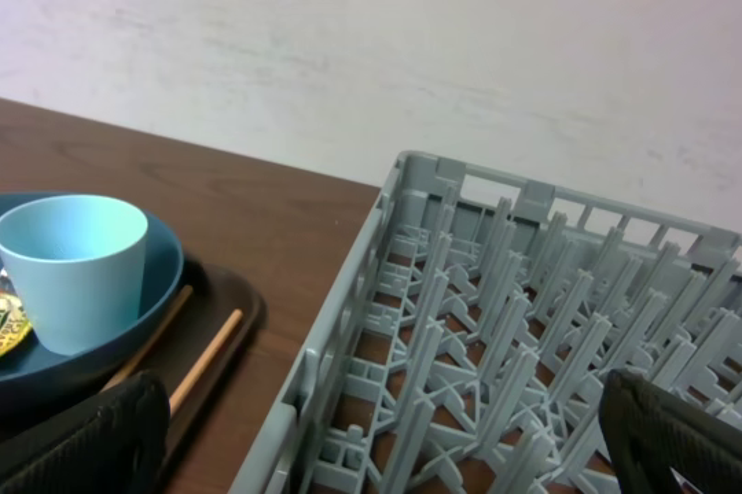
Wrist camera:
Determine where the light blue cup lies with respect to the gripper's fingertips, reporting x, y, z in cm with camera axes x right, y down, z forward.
(-19.6, -3.8, 18.9)
